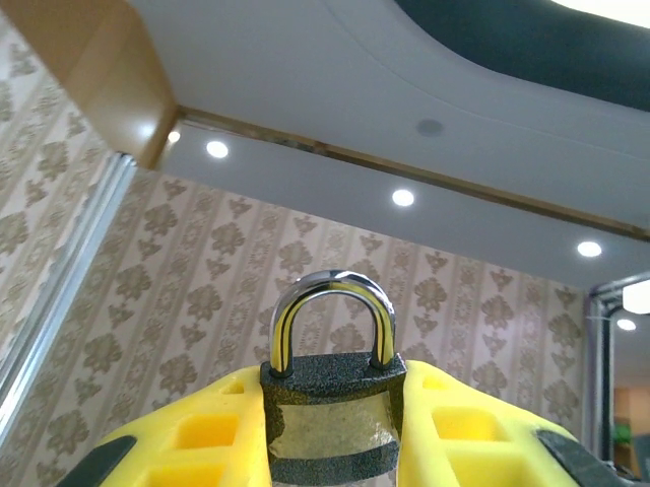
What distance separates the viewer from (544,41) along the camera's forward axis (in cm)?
151.8

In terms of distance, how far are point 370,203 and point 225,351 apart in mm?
1857

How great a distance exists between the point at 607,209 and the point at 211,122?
250.8 centimetres

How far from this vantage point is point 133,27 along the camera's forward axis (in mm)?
1857

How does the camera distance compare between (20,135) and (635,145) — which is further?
(635,145)

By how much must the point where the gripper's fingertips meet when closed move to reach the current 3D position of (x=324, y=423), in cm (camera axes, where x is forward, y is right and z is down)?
(-1.2, -0.3, 0.3)

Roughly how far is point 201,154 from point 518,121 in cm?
181.7

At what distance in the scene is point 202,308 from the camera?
750mm

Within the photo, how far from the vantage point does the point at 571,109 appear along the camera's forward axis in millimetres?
1774

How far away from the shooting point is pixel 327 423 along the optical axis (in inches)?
3.22

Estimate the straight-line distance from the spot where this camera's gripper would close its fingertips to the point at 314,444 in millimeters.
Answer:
15

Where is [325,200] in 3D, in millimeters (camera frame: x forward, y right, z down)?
(2454, -18, -271)

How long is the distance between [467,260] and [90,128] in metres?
0.773

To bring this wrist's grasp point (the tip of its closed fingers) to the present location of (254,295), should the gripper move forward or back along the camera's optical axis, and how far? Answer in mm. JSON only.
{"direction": "forward", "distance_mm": 673}

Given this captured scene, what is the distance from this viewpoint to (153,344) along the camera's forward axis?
0.720 m

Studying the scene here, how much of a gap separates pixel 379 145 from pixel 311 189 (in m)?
0.491

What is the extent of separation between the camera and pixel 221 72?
2.109 meters

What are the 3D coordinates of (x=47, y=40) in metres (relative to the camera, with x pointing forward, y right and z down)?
(1.433, -1.029, -0.747)

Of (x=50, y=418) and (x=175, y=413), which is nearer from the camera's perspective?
(x=175, y=413)

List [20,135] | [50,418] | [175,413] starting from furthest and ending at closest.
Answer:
[50,418]
[20,135]
[175,413]

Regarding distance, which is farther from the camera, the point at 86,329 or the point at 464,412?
the point at 86,329

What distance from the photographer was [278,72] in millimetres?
2005

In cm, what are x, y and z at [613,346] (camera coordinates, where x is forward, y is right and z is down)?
(76.1, 55.5, 19.9)

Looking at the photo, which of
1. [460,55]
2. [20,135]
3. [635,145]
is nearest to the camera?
[20,135]

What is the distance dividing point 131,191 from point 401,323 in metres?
0.610

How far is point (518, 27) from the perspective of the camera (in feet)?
4.903

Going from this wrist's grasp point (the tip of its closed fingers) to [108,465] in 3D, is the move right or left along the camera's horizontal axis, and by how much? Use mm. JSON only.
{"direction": "left", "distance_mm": 34}
